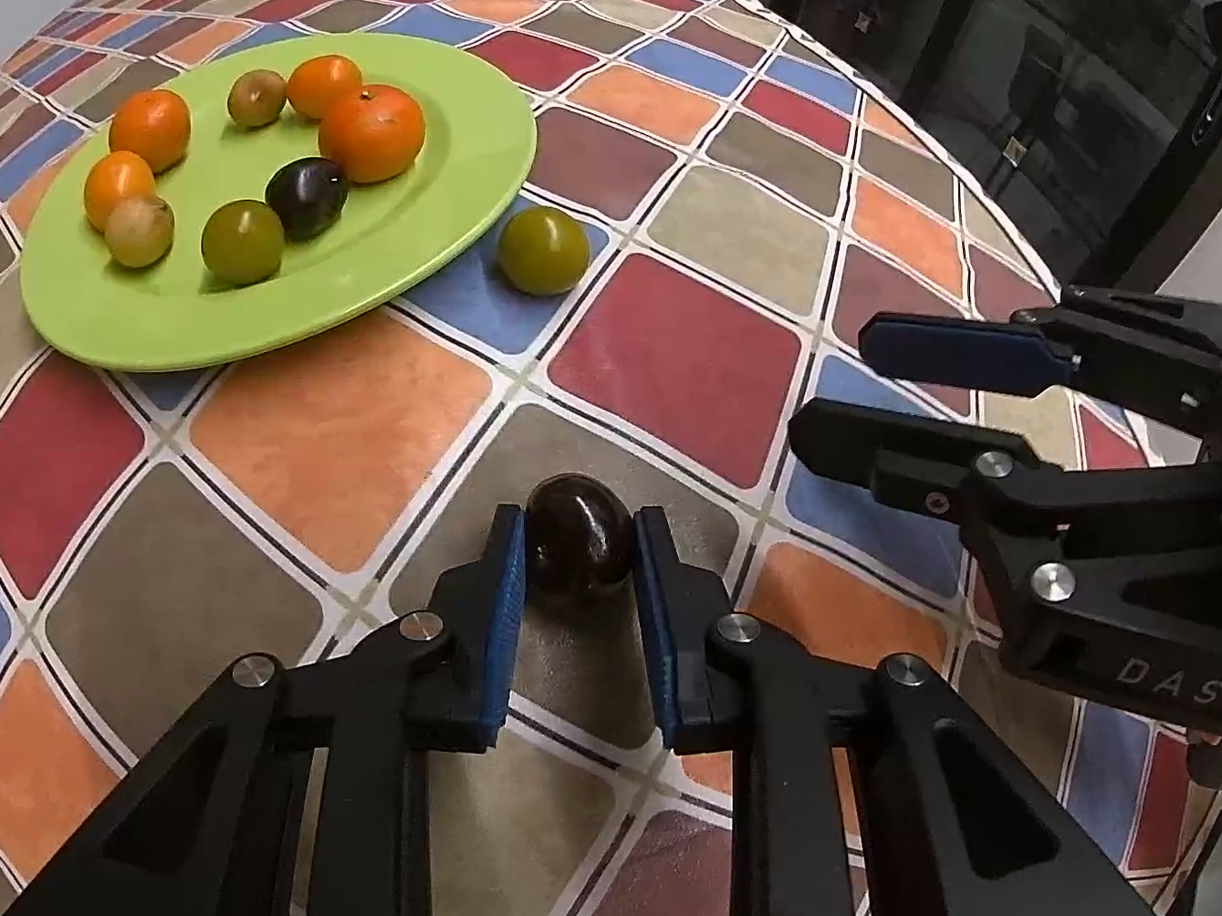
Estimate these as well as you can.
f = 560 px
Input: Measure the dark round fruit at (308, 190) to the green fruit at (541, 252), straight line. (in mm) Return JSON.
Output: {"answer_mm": 79}
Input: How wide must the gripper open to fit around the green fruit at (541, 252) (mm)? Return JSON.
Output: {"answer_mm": 28}
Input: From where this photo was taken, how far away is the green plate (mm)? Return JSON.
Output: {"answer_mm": 131}
